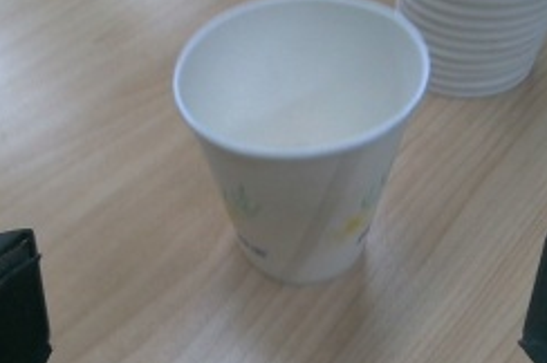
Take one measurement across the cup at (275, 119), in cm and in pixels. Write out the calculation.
True size ≈ 6.7 cm
Opposite edges: (174, 80), (391, 165)
Size in pixels = √((391 - 174)² + (165 - 80)²) = 233 px
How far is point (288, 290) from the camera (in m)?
0.189
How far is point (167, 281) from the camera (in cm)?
19.6
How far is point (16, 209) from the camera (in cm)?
22.4
